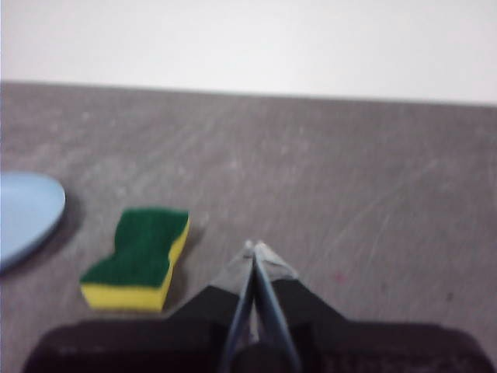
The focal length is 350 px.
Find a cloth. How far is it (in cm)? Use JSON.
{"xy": [140, 257], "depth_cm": 29.8}
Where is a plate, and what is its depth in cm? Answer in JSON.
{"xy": [27, 214], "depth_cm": 40.3}
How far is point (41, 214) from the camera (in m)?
0.399
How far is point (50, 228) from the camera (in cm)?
35.8
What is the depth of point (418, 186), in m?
0.447
